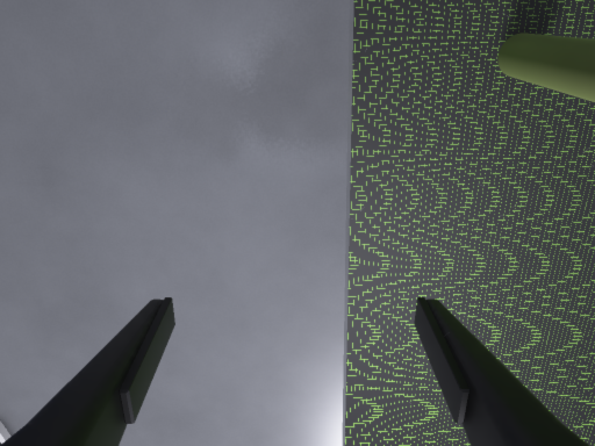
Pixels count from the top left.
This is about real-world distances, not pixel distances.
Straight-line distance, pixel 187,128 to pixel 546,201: 1127 mm.
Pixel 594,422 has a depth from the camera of 1433 mm.
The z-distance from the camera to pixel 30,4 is 197 mm.
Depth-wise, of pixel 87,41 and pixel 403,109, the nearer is pixel 87,41.
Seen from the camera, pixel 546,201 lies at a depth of 1126 mm.
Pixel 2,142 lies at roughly 222 mm from the camera.
